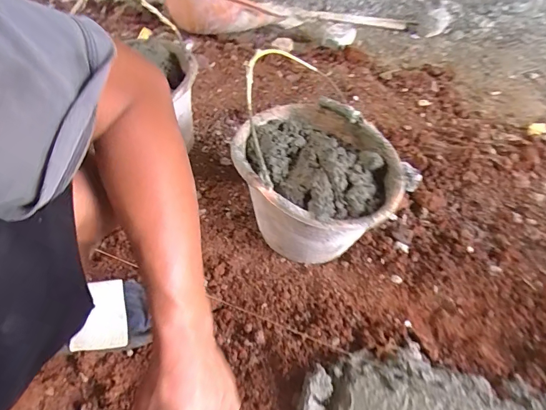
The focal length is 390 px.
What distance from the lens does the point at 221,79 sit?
4.018 feet

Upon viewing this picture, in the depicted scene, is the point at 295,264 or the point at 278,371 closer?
the point at 278,371

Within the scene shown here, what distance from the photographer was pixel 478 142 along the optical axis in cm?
97.6

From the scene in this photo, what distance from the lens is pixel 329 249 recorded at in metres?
0.667

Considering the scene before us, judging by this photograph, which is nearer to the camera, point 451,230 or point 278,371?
point 278,371

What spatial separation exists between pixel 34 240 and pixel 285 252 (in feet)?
1.584

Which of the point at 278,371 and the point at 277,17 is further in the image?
the point at 277,17

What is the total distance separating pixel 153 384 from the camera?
11.91 inches

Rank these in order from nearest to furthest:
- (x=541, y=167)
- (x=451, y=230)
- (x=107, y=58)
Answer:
(x=107, y=58)
(x=451, y=230)
(x=541, y=167)

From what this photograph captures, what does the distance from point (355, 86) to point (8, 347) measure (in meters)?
1.043

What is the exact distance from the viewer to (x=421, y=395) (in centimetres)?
52.2

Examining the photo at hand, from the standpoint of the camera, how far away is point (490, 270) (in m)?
0.705

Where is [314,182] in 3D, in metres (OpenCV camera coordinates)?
(0.066, -0.036, 0.620)

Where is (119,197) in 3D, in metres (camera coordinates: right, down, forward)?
(-0.117, -0.006, 0.299)

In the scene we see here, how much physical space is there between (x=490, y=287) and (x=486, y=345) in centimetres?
11.3

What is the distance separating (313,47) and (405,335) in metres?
1.142

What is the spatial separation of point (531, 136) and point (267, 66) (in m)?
0.819

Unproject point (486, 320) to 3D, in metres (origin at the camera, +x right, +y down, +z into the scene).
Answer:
(0.353, 0.191, 0.645)

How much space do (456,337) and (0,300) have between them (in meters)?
0.619

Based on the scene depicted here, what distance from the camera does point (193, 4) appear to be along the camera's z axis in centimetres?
134.3

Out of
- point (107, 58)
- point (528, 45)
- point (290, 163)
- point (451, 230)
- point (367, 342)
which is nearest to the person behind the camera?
point (107, 58)

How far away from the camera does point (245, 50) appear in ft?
4.421

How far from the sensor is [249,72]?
22.74 inches
